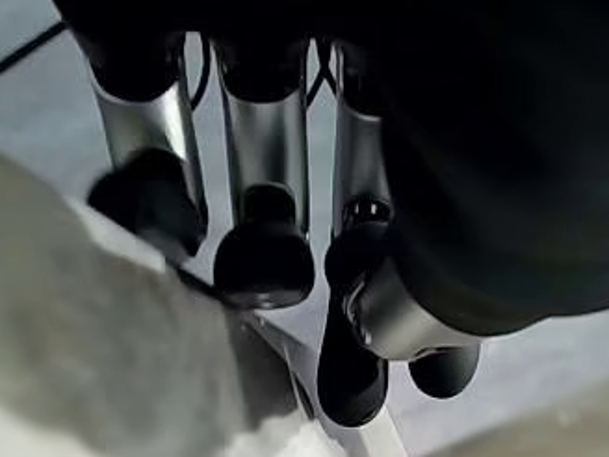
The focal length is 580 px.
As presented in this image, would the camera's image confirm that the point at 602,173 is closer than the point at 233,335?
Yes

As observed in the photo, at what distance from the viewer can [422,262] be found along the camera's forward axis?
0.258ft

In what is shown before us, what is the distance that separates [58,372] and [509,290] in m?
0.056

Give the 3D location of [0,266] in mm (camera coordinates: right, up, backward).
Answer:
(-35, -5, -71)

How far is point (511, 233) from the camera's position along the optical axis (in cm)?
6.6

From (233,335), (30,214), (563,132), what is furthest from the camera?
(233,335)

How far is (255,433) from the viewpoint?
98mm

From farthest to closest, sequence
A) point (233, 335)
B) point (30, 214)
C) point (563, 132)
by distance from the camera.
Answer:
point (233, 335) → point (30, 214) → point (563, 132)

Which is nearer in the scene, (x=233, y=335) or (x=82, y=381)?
(x=82, y=381)

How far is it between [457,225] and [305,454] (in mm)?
63

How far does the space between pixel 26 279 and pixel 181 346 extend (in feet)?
0.088

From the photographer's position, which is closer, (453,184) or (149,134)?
(453,184)

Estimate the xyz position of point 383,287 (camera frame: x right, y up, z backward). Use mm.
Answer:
(13, -10, -95)

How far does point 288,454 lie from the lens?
0.340 ft

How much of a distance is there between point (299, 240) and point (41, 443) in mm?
90

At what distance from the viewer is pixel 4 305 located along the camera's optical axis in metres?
0.068

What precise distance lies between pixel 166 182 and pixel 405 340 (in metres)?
0.066

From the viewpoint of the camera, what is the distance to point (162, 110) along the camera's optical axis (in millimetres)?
131

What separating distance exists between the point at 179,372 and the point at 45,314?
0.075 ft

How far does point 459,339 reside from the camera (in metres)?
0.092

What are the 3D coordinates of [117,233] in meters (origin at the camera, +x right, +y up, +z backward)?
(-0.030, -0.001, -0.098)

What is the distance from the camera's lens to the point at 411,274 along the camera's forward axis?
8.4 cm

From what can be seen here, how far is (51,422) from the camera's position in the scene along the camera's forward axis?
0.064 m
